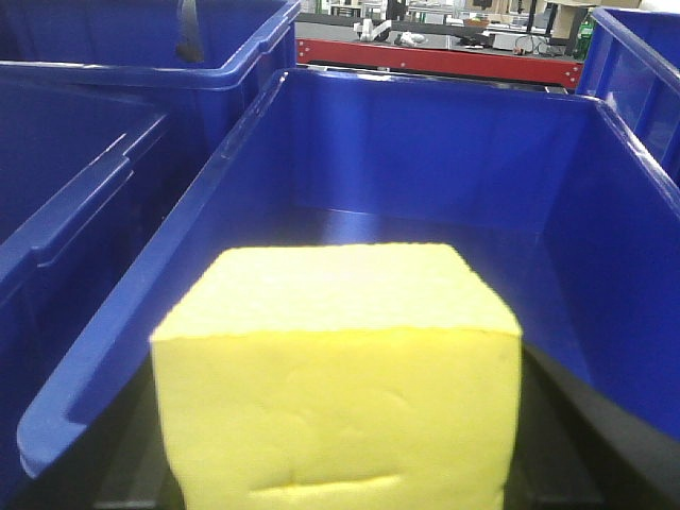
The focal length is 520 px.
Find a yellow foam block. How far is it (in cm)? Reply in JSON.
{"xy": [334, 377], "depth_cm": 7.5}
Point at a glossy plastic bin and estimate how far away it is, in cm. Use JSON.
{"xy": [631, 66], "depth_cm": 78.7}
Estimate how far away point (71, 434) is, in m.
0.21
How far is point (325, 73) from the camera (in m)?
0.58
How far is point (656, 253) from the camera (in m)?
0.39
